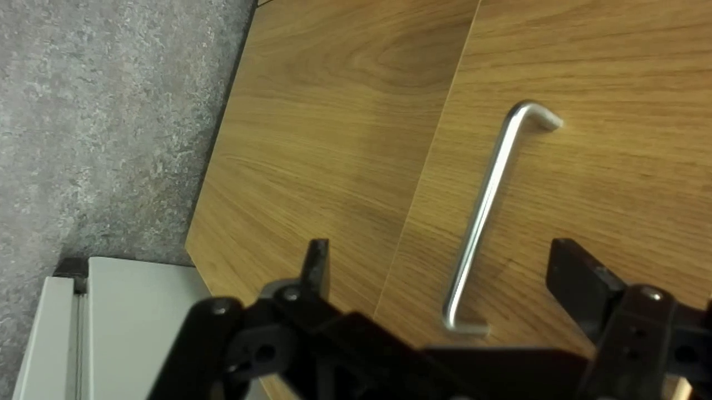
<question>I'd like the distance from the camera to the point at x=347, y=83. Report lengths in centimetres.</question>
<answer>Close to 38.7 cm.</answer>
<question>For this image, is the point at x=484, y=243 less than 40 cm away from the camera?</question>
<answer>yes</answer>
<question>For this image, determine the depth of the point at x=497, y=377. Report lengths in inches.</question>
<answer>Its depth is about 3.4 in.</answer>
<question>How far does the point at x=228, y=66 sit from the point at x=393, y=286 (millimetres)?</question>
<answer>About 683 mm, straight-line.</answer>
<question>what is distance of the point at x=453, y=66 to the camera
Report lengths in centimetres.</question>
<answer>I'd estimate 27.7 cm.</answer>
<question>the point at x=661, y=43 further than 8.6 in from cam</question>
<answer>no</answer>
